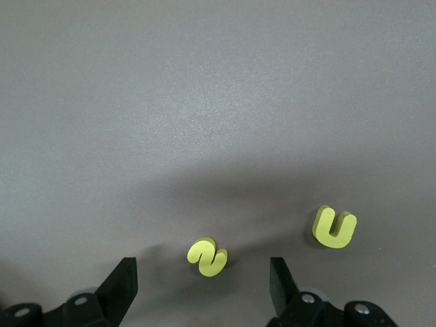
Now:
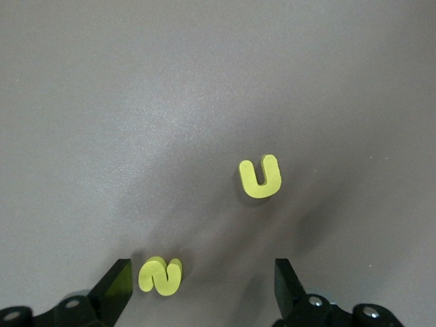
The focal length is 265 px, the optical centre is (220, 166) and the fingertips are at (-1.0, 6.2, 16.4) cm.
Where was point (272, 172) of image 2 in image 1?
[346, 230]
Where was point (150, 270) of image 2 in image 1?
[202, 247]
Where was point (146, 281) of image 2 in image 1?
[195, 256]
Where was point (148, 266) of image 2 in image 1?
[202, 243]
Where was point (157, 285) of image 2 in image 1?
[201, 263]
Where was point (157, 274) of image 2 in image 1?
[206, 254]
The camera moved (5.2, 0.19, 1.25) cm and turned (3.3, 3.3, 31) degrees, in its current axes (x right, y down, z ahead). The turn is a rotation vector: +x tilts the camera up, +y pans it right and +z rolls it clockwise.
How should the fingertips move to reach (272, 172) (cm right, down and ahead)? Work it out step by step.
Match in image 1: (346, 230)
Lens distortion: small
Without the rotation = (346, 230) rotated by (-3.3, -3.3, -31) degrees = (348, 175)
Shift in x = 348 - 272 = 76 px
Pixels from centre = 348 - 220 = 128 px
Depth = (focal length × move right - pixels from centre × move ahead) / shift = (265 × 5.2 - 128 × 1.25) / 76 = (1378 - 160) / 76 = 1218 / 76 = 16.0 cm
Right of the camera = (x - centre x) × depth / focal length = (272 - 220) × 16.0 / 265 = 3.1 cm
Down from the camera = (y - centre y) × depth / focal length = (172 - 166) × 16.0 / 265 = 0.4 cm
Offset = (right, down, depth) - fingertips = (3.1, 0.4, 16.0) - (-1.0, 6.2, 16.4) = (4.1, -5.8, -0.4) cm
Between the fingers? no
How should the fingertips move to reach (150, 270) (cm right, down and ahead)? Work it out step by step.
Match in image 1: (202, 247)
Lens distortion: small
Without the rotation = (202, 247) rotated by (-3.3, -3.3, -31) degrees = (236, 265)
Shift in x = 236 - 150 = 86 px
Pixels from centre = 236 - 220 = 16 px
Depth = (focal length × move right - pixels from centre × move ahead) / shift = (265 × 5.2 - 16 × 1.25) / 86 = (1378 - 20) / 86 = 1358 / 86 = 15.8 cm
Right of the camera = (x - centre x) × depth / focal length = (150 - 220) × 15.8 / 265 = -4.2 cm
Down from the camera = (y - centre y) × depth / focal length = (270 - 166) × 15.8 / 265 = 6.2 cm
Offset = (right, down, depth) - fingertips = (-4.2, 6.2, 15.8) - (-1.0, 6.2, 16.4) = (-3.2, 0.0, -0.6) cm
Between the fingers? maybe
